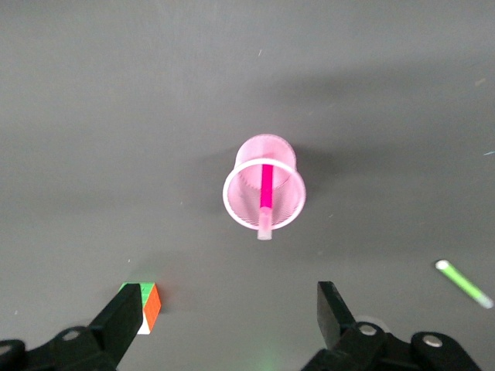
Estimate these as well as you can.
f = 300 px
[request] Check whether the pink cup lies right of the TCP.
1. Yes
2. No
[reply] 1
[request] Would the pink cup remain out ahead of the end effector after it moves 40 cm forward?
1. No
2. Yes
[reply] 1
[request] Seen from my wrist camera, is the pink cup above or below my line, and how far?
1. 4.3 cm down
2. 4.3 cm up
[reply] 2
